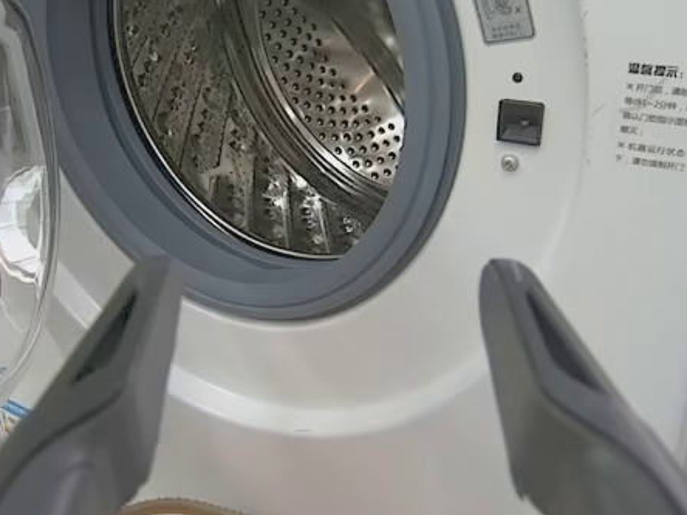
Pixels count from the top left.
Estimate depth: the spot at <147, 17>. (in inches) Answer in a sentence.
It's about 24.3 inches away.
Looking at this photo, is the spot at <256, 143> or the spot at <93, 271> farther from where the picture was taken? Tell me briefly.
Looks like the spot at <256, 143>.
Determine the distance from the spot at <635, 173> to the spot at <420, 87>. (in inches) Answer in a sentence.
That's roughly 4.3 inches.
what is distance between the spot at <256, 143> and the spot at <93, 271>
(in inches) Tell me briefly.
approx 10.7 inches
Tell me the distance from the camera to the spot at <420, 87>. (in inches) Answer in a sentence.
The camera is 14.9 inches from the spot at <420, 87>.
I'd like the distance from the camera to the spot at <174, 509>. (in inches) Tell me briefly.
22.9 inches, roughly.
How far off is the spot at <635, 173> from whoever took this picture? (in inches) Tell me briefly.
Maybe 13.3 inches.
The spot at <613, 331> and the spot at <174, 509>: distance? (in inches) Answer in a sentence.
It's about 14.2 inches.
